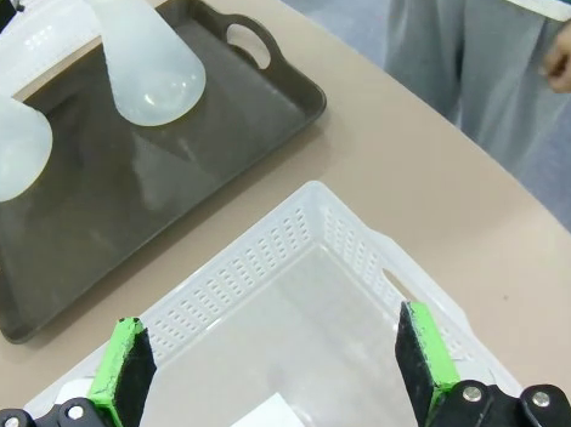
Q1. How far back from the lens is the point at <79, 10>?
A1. 550 millimetres

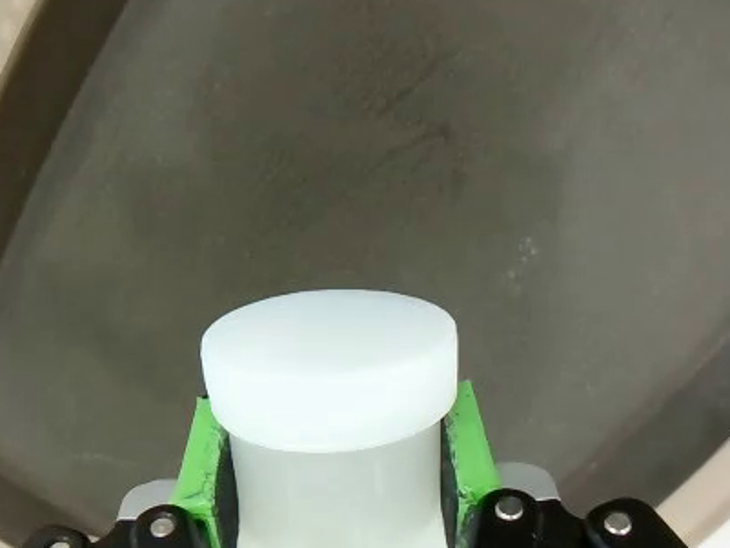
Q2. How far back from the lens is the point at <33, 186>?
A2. 210 millimetres

